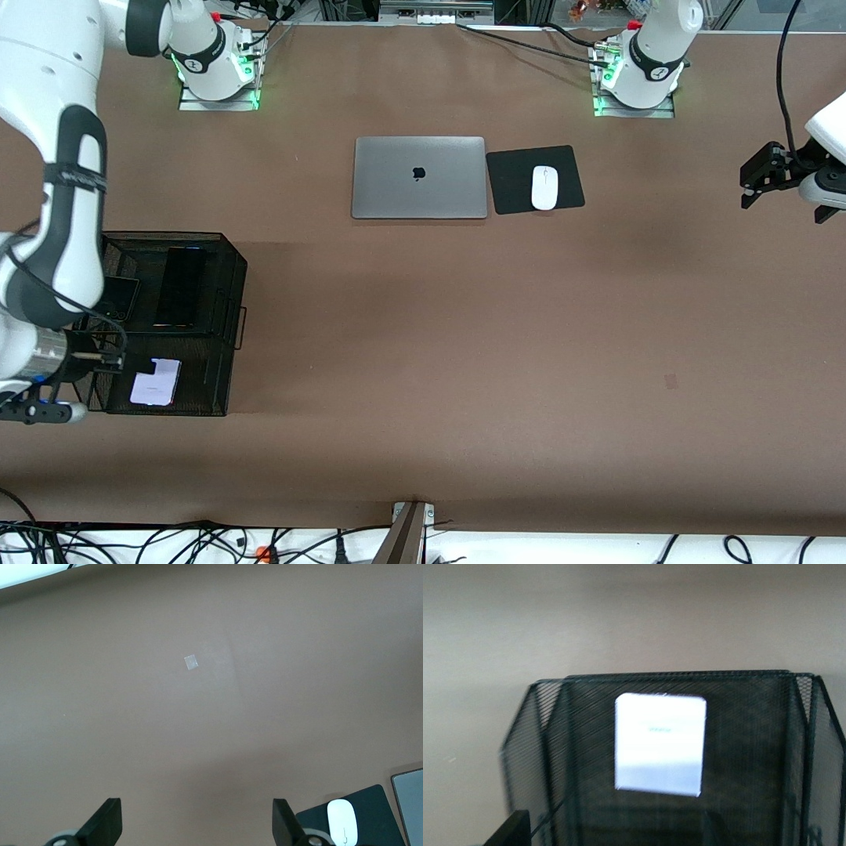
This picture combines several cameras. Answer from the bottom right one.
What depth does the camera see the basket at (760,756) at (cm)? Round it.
Roughly 32 centimeters from the viewpoint.
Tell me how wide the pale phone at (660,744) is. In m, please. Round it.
About 0.07 meters, judging by the image.
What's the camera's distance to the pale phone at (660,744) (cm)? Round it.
It's roughly 25 centimeters from the lens.
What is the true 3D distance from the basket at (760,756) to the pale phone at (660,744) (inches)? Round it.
My estimate is 5 inches.
